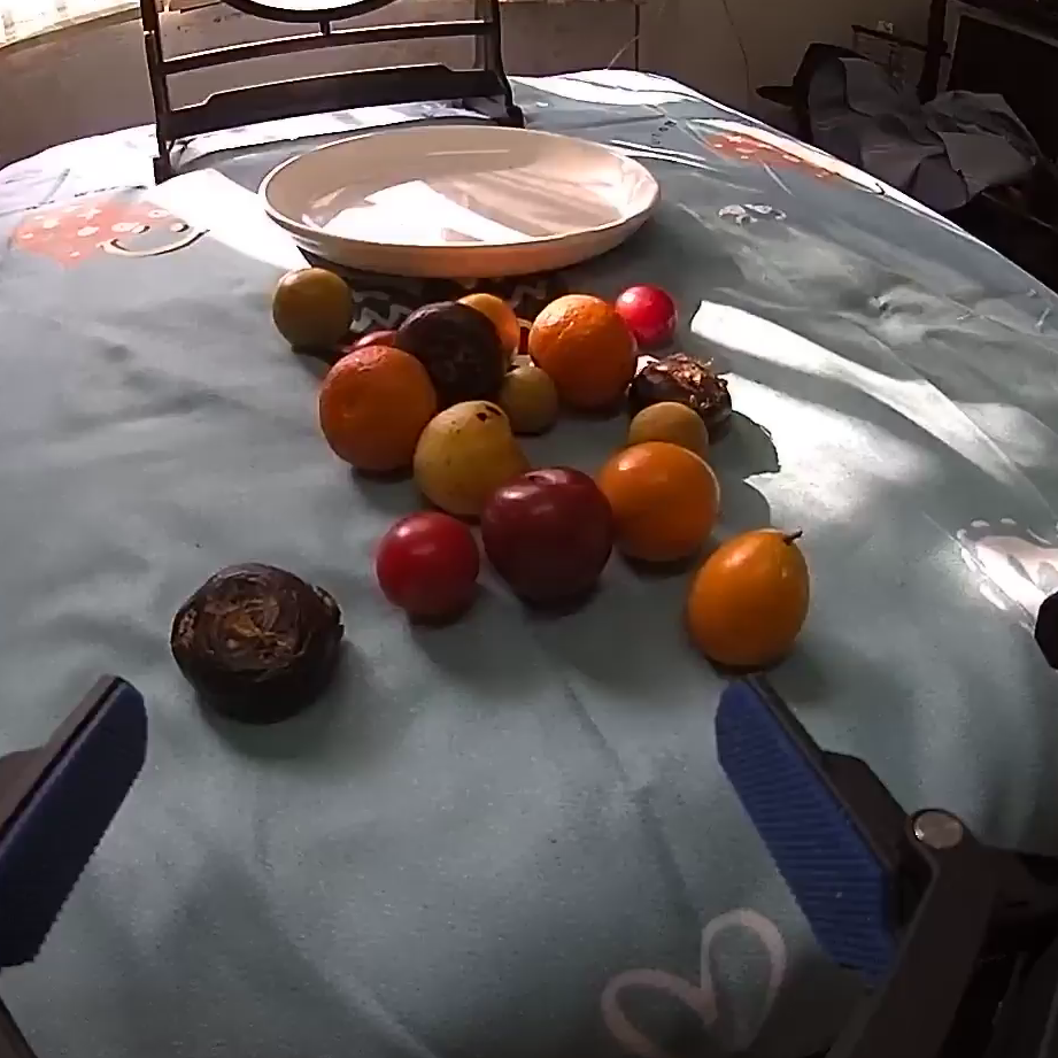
If motion from the dark brown wrinkled fruit at (259, 633)'s position to the dark red apple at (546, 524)'s position continued one more equal step, would it end up to the right or left of the dark red apple? right
If the dark red apple tows the dark brown wrinkled fruit at (259, 633) behind it, which way is the pair heading in the image, right or left? right
